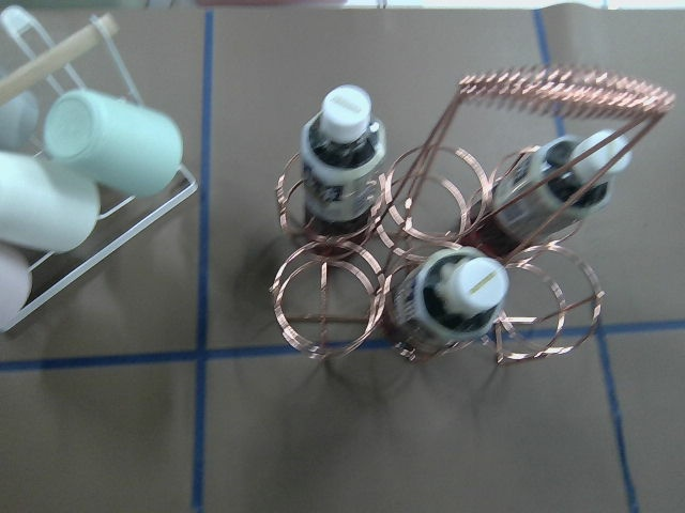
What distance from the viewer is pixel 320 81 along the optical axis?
1.862 ft

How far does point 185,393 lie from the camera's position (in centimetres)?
46.2

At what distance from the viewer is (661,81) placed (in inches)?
23.69

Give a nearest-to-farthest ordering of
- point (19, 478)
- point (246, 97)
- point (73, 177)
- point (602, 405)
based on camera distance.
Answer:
1. point (73, 177)
2. point (19, 478)
3. point (602, 405)
4. point (246, 97)

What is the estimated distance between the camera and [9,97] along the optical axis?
1.175ft

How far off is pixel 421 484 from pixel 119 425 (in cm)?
27.9

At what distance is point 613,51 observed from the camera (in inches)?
23.97

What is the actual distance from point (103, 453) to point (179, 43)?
440 millimetres

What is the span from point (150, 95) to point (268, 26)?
0.160 metres

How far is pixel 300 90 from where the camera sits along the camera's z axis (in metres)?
0.563

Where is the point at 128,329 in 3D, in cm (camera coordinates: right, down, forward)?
(-20.4, 6.7, 47.5)

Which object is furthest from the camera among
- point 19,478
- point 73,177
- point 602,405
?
point 602,405

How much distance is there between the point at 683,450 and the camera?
0.480m

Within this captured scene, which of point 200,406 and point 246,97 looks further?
point 246,97

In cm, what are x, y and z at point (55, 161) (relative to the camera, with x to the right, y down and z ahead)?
(-22.3, -7.6, 38.4)

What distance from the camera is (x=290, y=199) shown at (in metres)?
0.524

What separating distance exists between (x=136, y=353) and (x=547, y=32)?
59.4cm

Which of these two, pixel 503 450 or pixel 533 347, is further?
pixel 533 347

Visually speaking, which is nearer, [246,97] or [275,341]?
[275,341]

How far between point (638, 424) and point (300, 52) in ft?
1.748

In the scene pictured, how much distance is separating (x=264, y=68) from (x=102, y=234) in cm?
25.5

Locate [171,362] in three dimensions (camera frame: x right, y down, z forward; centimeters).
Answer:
(-16.1, 9.8, 46.9)

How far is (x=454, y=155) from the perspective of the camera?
0.555 meters
